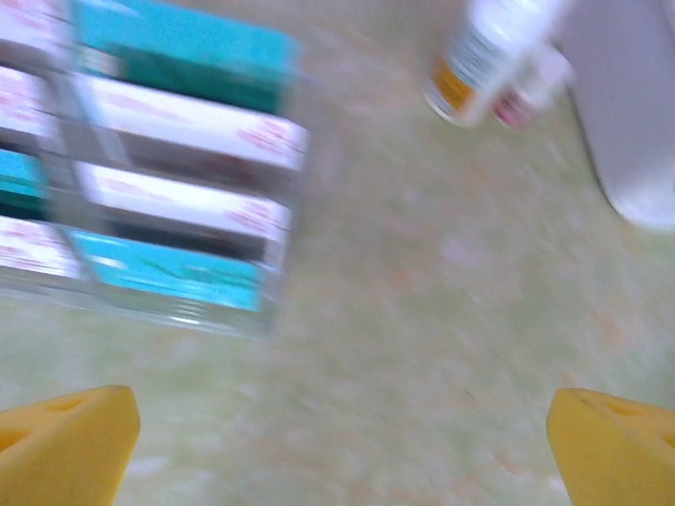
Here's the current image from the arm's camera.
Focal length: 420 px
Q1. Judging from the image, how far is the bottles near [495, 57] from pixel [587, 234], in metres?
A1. The 3D distance between the bottles near [495, 57] and pixel [587, 234] comes to 0.143 m.

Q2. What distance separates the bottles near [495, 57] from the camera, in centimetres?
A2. The distance between the lens and the bottles near [495, 57] is 23.3 cm.

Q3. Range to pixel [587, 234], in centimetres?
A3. Looking through the camera, pixel [587, 234] is about 29.0 cm away.

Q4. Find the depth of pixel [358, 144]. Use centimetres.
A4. From the lens, pixel [358, 144] is about 28.0 cm away.

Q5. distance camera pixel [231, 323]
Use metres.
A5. In camera coordinates, pixel [231, 323] has a depth of 0.236 m.

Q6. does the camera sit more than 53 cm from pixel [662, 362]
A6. Nope

